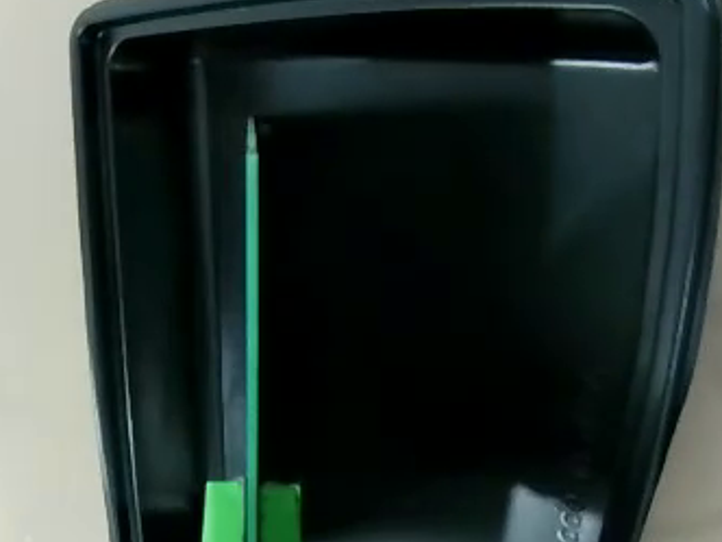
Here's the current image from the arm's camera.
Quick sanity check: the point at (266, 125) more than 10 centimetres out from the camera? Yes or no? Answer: Yes
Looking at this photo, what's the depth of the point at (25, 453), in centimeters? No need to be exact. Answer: 29
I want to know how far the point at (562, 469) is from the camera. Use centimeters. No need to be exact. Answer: 15
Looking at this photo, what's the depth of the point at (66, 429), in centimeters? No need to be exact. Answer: 26
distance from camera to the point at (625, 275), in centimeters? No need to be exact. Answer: 14
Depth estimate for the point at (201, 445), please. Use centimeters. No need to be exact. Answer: 21
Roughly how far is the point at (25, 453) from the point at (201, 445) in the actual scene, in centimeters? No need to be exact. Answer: 12
